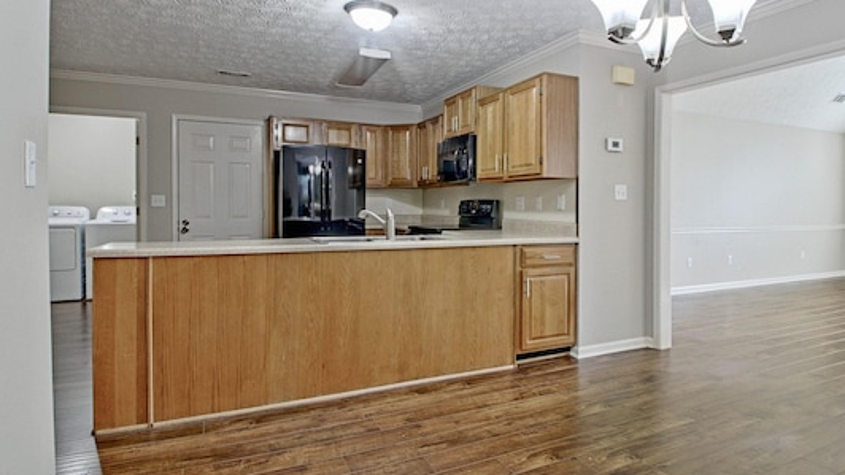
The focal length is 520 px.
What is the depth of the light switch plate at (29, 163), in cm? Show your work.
Opposite edges: (30, 140), (30, 187)
Actual span ≈ 11.9 cm
Apparent span = 187 − 140 = 47 px
Distance from the camera = focal length × actual span ÷ apparent span = 520 × 11.9 ÷ 47 = 131.7 cm
